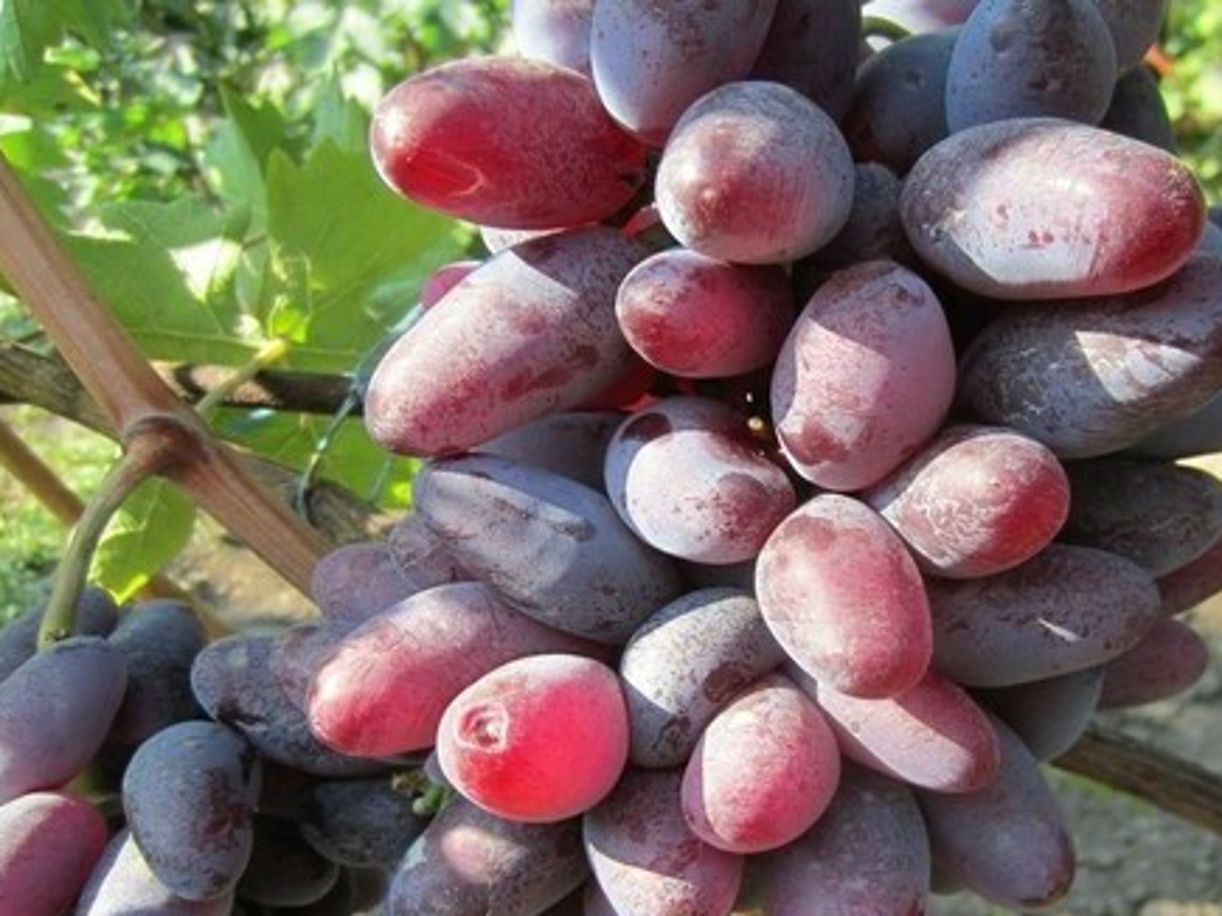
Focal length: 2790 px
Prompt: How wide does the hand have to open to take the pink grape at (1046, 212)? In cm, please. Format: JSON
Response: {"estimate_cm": 1.9}

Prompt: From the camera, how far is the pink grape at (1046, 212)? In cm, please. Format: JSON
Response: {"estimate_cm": 30.3}

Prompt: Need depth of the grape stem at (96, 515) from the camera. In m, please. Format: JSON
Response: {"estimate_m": 0.374}

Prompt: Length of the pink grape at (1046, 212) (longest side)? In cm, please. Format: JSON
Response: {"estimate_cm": 3.3}

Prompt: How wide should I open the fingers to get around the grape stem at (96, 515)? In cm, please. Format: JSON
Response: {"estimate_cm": 0.3}

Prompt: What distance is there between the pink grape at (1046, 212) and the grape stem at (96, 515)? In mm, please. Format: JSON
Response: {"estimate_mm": 143}

